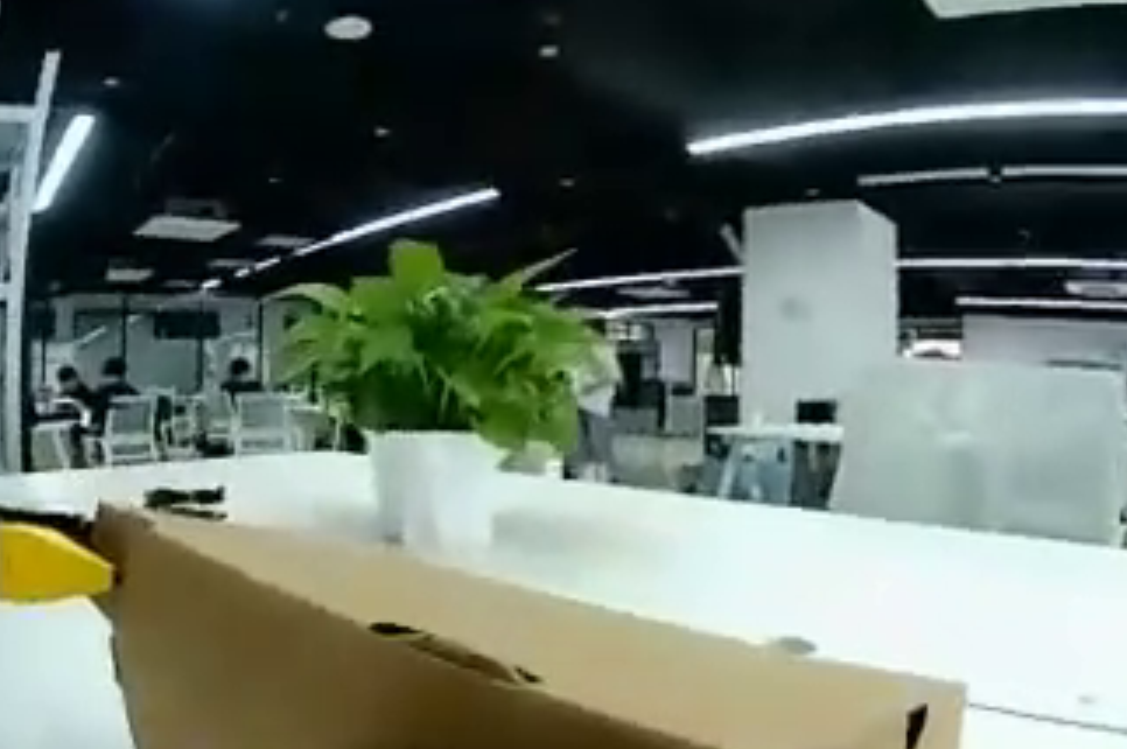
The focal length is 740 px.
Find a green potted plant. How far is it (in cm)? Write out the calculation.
Pixel: (439, 362)
Opposite edges: (364, 429), (572, 315)
Span in the image = √((572 - 364)² + (429 - 315)²) = 237 px
Real span ≈ 25.9 cm
Depth = focal length · real span / span in the image = 740 · 25.9 / 237 = 80.9 cm
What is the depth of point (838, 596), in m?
0.632
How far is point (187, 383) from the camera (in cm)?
512.6
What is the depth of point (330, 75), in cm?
327.6
